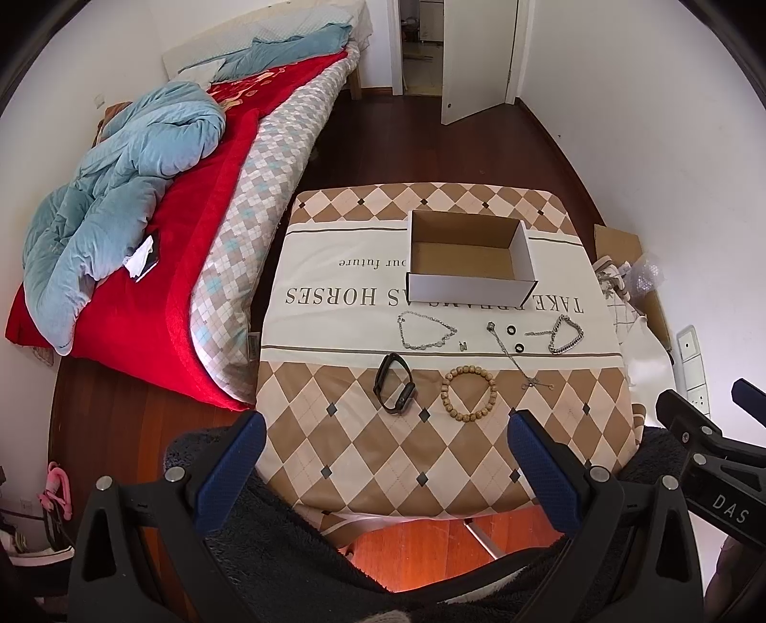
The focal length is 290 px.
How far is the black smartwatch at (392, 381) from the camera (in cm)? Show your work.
Physical size ~ 6.5 cm
Endpoints: (381, 363), (406, 405)
Size in pixels = sqrt((406 - 381)**2 + (405 - 363)**2) = 49 px
Distance from the camera = focal length * physical size / size in pixels = 290 * 6.5 / 49 = 38.5 cm
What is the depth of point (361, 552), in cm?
62.3
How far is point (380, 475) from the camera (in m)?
0.334
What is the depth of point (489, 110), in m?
1.592
